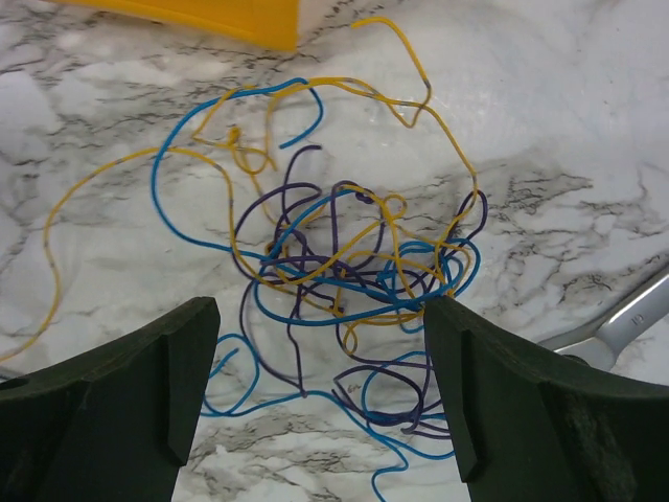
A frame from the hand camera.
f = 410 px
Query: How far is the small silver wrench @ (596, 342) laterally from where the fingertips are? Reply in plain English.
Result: Roughly 133 millimeters to the right.
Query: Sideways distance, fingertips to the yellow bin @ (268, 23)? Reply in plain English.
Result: 18 millimeters to the left, approximately.
